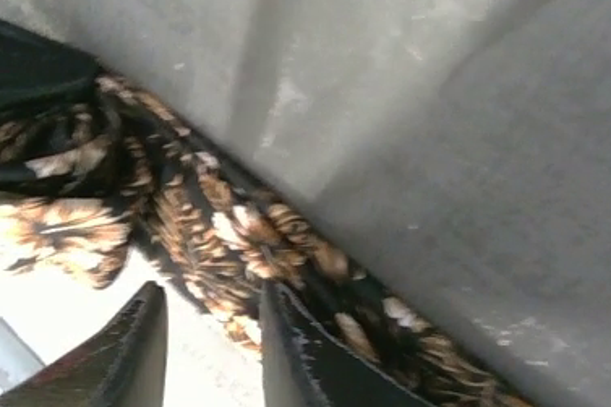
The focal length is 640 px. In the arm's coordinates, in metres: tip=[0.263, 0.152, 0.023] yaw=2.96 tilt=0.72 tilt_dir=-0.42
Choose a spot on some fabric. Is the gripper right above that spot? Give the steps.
Fabric: pixel (62, 185)
Where the gripper would land: (230, 280)
Gap right in the picture ≈ -0.028 m
Gap up in the picture ≈ 0.027 m
Picture right, in the arm's axes = (cos(yaw), sin(yaw)) = (cos(2.96), sin(2.96)) = (-0.984, 0.181)
Picture up, in the arm's axes = (-sin(yaw), cos(yaw)) = (-0.181, -0.984)
Move = gap right · picture right + gap up · picture up = -0.028 · (-0.984, 0.181) + 0.027 · (-0.181, -0.984) = (0.023, -0.032) m
Target = tip + move = (0.263, 0.152) + (0.023, -0.032) = (0.286, 0.120) m
Length of the move = √(0.023² + (-0.032)²) = 0.039 m
Lined up (within 0.02 m)? 0.039 ≥ 0.02, so no
